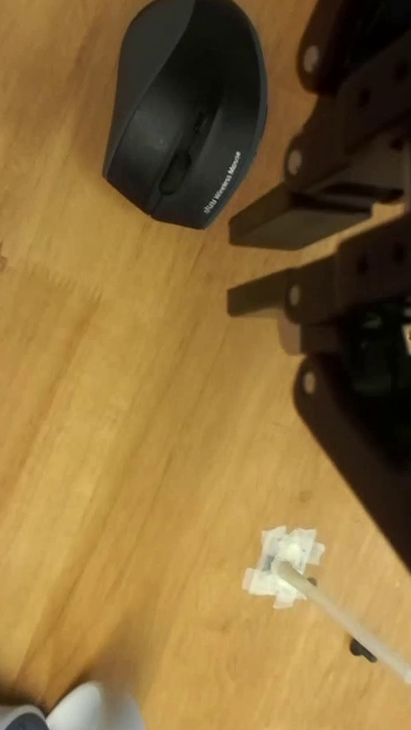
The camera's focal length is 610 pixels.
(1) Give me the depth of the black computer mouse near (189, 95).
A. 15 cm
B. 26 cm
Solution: B. 26 cm
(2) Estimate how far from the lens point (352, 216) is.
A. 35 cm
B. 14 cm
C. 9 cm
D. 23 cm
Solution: B. 14 cm
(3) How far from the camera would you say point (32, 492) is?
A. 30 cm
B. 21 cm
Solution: A. 30 cm
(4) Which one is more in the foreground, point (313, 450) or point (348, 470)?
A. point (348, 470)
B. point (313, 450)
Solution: A. point (348, 470)
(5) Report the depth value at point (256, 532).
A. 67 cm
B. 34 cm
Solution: B. 34 cm
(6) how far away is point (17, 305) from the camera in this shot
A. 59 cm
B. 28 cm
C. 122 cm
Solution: B. 28 cm
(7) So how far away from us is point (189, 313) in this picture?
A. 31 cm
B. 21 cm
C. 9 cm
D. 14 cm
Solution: A. 31 cm
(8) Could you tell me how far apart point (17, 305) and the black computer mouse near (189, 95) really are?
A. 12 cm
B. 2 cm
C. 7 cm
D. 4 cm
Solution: A. 12 cm
